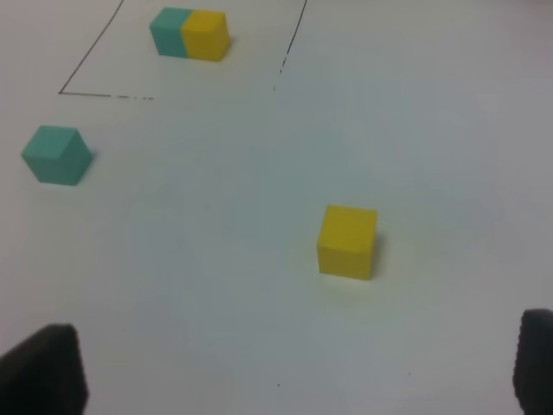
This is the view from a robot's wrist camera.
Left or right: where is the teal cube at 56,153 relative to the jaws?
left

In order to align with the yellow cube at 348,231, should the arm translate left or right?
right

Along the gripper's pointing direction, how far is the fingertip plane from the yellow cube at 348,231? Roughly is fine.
roughly 25cm

